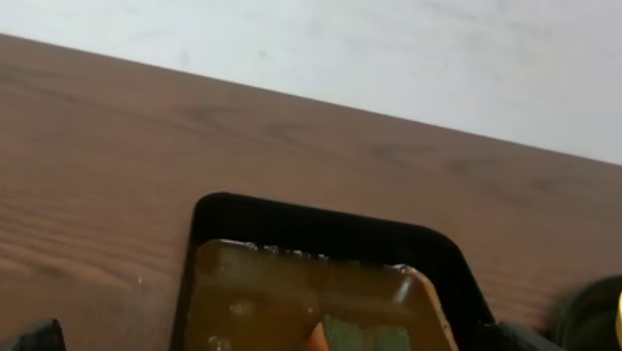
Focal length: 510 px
| estimated depth of the surface at x=615, y=330 | 38.2 cm. |
| the surface at x=621, y=283 → the surface at x=306, y=121 length | 32.3 cm. |
| sensor-to-surface at x=621, y=283 distance | 42.5 cm. |
| lens-to-surface at x=414, y=305 distance | 35.0 cm. |
